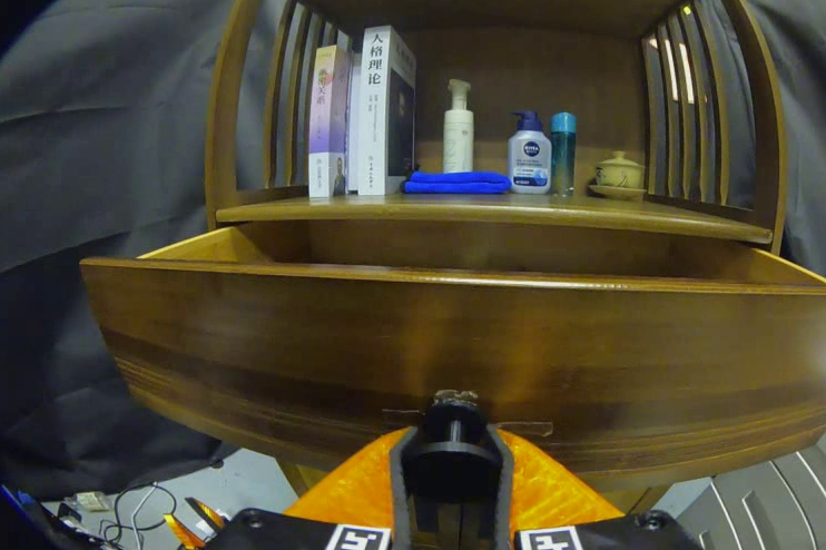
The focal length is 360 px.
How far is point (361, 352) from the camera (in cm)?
14.4
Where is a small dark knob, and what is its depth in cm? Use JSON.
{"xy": [454, 420], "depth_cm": 13.4}
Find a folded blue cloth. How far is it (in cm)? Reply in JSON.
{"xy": [456, 183], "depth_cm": 44.1}
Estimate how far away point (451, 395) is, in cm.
14.5
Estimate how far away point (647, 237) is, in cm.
37.3
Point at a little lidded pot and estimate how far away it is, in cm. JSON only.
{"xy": [620, 172], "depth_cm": 46.5}
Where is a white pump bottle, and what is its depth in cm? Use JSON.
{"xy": [459, 127], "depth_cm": 47.0}
